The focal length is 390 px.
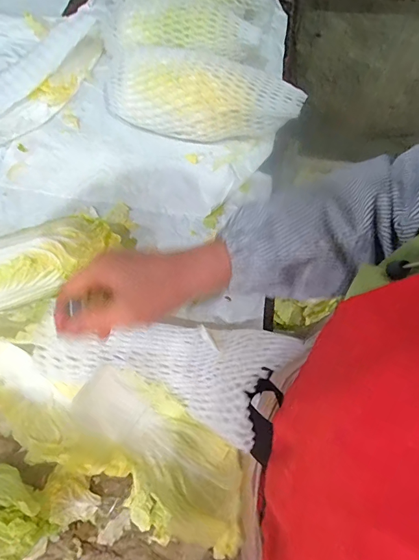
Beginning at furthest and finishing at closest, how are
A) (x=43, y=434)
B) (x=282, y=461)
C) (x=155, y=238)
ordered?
(x=155, y=238) > (x=43, y=434) > (x=282, y=461)

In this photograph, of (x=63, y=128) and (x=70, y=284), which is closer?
(x=70, y=284)

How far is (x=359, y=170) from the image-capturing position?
338mm

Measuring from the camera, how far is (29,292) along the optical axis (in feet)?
1.537

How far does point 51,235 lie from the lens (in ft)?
1.507

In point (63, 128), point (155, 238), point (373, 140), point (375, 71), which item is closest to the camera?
point (155, 238)

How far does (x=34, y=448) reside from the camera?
42.6 centimetres

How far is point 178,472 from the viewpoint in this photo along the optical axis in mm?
415

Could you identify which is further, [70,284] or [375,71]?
[375,71]

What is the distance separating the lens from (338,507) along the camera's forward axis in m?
0.179

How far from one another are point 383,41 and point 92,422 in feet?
3.595

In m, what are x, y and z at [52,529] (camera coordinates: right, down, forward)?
(-0.159, 0.253, 0.400)

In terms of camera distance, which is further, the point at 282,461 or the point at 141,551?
the point at 141,551

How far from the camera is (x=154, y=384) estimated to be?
0.434 meters

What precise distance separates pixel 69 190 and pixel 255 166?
0.916 feet

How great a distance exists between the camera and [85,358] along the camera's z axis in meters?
0.419

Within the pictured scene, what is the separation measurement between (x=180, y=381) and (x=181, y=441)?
65 mm

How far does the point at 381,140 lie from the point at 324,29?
0.489 m

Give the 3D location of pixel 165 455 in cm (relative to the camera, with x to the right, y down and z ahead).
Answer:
(-4.7, 18.7, 41.9)

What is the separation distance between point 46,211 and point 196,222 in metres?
0.215

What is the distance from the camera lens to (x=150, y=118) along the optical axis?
57.8cm

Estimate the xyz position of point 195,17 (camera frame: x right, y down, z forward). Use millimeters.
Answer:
(-20, -382, 574)

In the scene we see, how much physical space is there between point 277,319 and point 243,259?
0.702 ft
